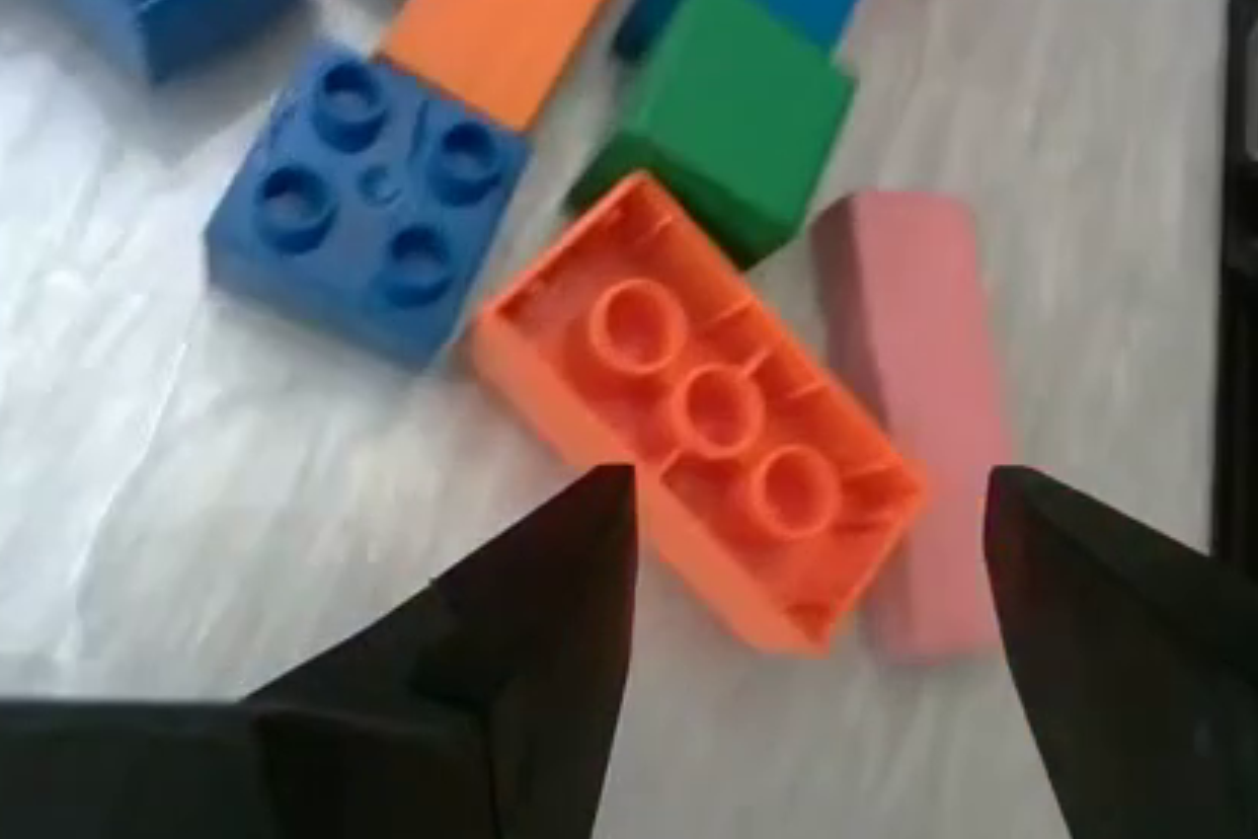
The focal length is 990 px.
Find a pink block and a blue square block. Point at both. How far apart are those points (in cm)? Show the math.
Pink block: at (897, 244), depth ≈ 16.7 cm
Blue square block: at (357, 220), depth ≈ 12.6 cm
Gap in the image plane ≈ 7.8 cm
Depth gap = 16.7 − 12.6 = 4.1 cm
Total distance = √(gap in the image plane² + depth gap²) = √(7.8² + 4.1²) = 8.8 cm
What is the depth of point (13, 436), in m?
0.121
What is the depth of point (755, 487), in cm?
13.6
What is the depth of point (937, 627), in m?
0.153
